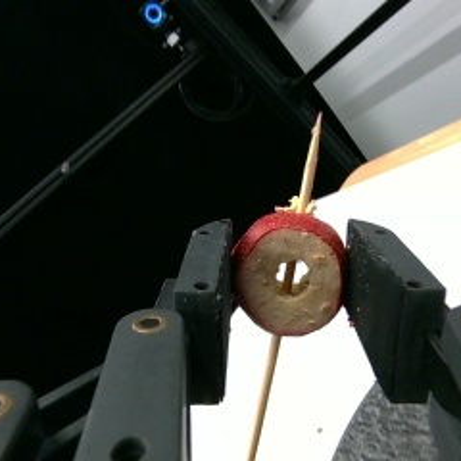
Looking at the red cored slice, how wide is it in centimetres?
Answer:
2.5 centimetres
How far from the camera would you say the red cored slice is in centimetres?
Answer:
9.8 centimetres
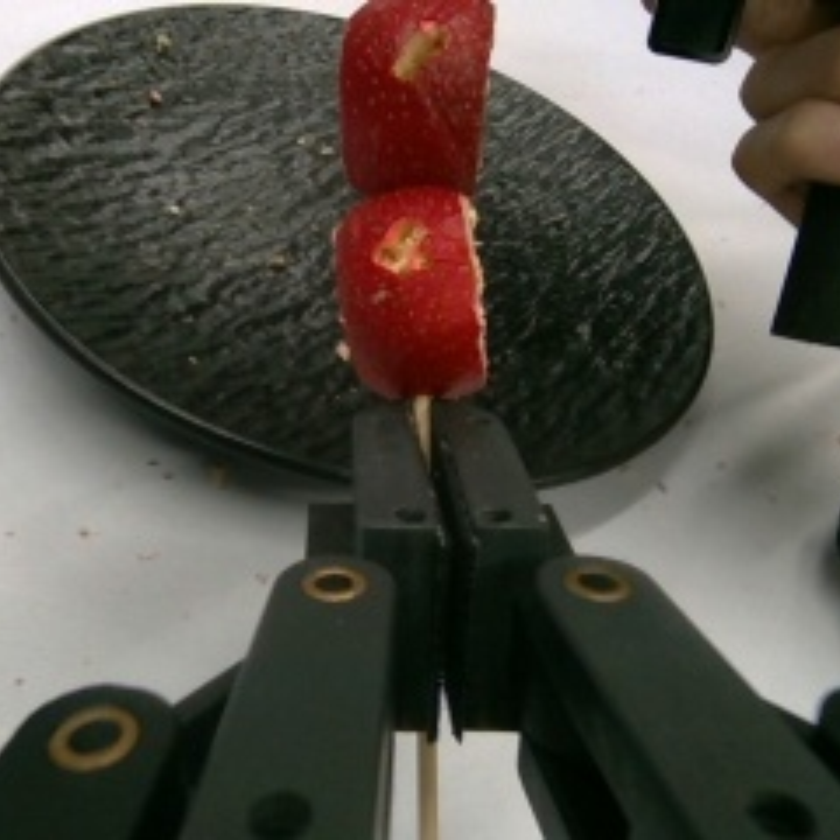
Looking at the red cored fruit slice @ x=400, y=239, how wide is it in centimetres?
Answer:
1.8 centimetres
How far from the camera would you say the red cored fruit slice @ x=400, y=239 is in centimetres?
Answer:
9.7 centimetres
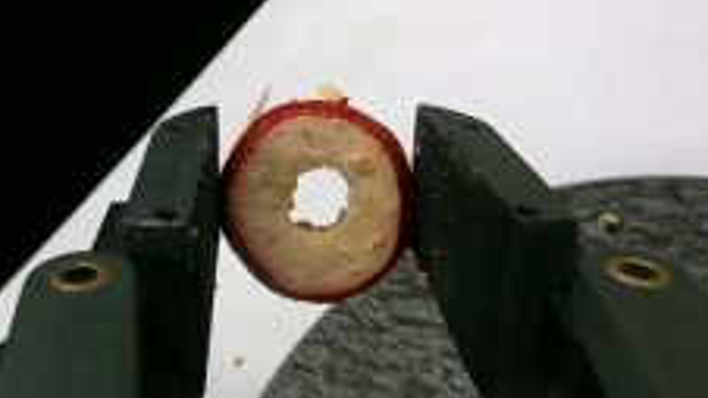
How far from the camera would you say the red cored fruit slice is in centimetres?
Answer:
9.6 centimetres
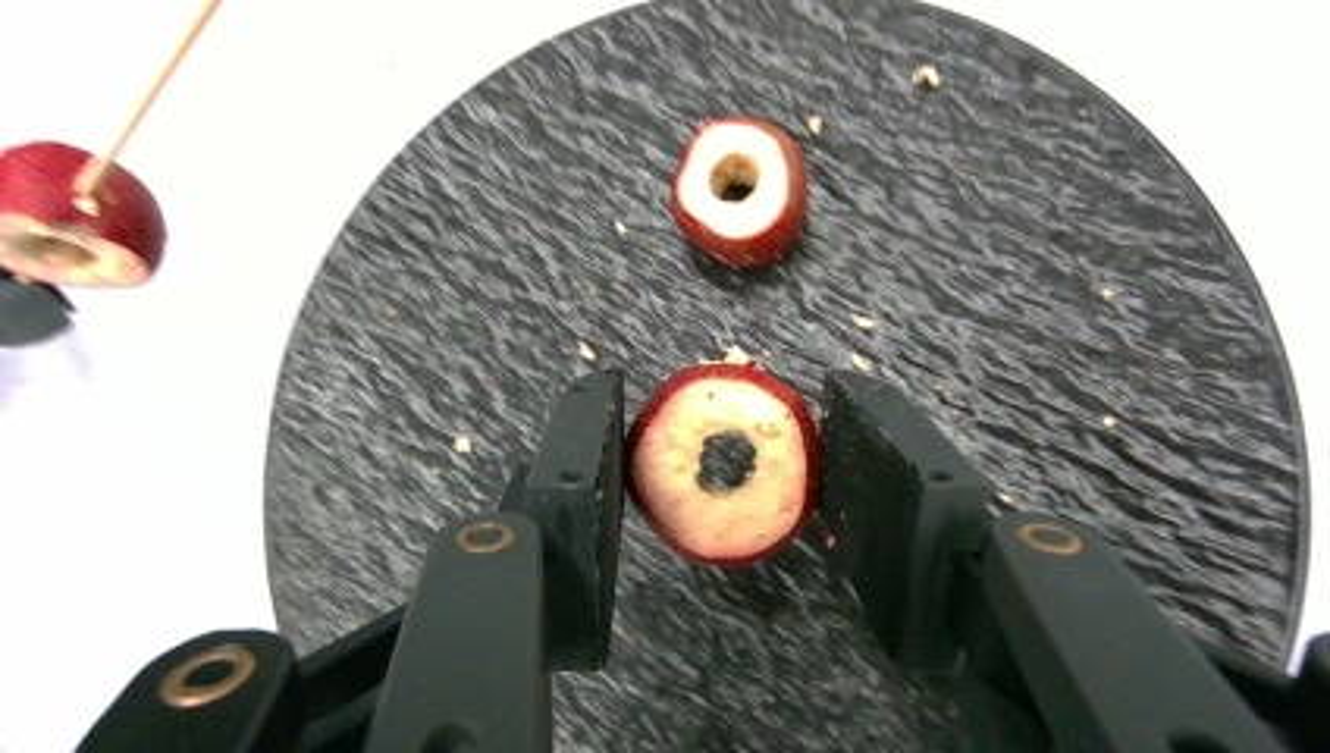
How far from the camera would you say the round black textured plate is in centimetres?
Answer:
13.9 centimetres
